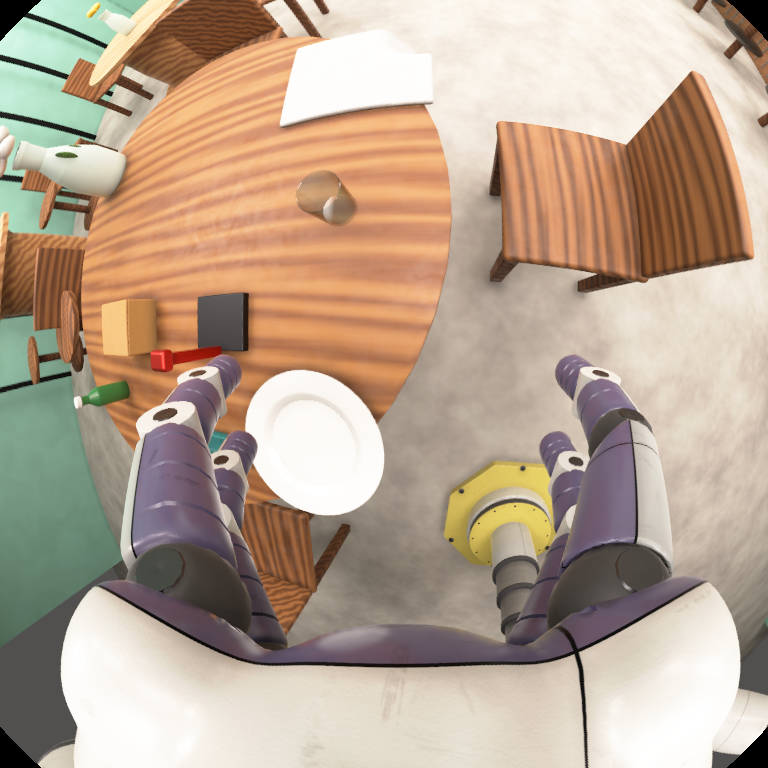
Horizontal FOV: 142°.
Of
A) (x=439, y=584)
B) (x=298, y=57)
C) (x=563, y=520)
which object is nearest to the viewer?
(x=563, y=520)

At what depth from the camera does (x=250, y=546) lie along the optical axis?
1.060m

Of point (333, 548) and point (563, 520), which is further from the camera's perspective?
point (333, 548)

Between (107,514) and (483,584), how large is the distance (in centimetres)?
403.3

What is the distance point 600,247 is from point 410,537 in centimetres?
141.4

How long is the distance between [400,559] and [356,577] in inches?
12.94

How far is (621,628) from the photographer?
2.7 centimetres

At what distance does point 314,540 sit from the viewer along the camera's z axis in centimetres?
154.6

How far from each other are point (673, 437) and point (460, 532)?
1.122m

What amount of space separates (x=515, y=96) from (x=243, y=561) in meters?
1.686

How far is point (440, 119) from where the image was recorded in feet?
3.226

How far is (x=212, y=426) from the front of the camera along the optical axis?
13.0cm

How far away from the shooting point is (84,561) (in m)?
2.000

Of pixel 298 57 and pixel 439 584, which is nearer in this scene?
pixel 298 57

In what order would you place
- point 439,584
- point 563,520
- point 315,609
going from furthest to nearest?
1. point 315,609
2. point 439,584
3. point 563,520

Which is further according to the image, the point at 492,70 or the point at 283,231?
the point at 492,70

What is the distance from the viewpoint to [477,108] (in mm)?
930

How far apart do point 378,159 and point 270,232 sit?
0.755 feet

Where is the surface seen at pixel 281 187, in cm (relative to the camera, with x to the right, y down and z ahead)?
(-18.8, -36.0, 46.9)

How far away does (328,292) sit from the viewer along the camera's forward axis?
486mm

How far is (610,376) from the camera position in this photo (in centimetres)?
14.0

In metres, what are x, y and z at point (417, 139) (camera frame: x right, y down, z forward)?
(0.055, -0.402, 0.398)

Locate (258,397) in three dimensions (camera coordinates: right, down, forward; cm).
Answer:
(-23.0, 2.5, 53.7)
